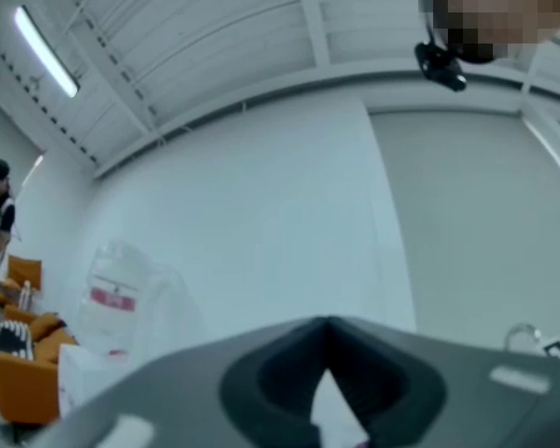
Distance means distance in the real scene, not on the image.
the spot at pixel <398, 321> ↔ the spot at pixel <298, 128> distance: 112.0 cm
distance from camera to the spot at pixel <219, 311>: 68.2 cm
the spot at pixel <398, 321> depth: 42.7 cm
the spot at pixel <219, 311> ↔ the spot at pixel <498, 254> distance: 118.6 cm
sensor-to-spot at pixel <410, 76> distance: 104.8 cm
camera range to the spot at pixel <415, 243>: 65.4 cm
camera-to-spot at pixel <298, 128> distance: 108.5 cm
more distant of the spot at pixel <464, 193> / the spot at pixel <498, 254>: The spot at pixel <464, 193>
